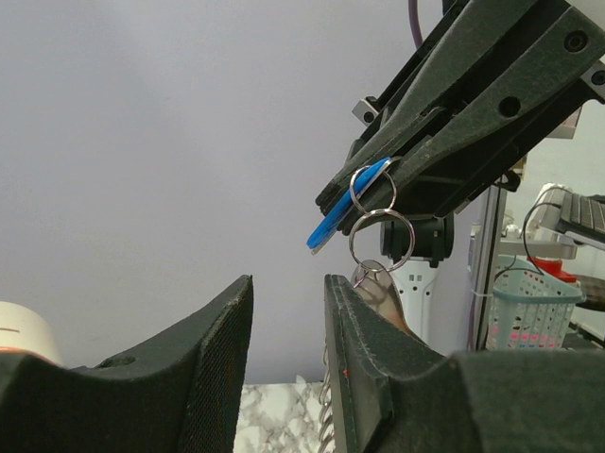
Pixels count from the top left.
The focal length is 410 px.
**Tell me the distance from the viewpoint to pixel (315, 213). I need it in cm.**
78.9 cm.

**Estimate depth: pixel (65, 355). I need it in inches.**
31.9 in.

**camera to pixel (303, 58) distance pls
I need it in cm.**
72.0 cm.

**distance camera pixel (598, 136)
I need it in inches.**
94.2 in.

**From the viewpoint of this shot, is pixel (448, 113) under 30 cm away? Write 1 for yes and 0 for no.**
1

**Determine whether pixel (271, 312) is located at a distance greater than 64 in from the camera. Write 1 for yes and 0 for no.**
0

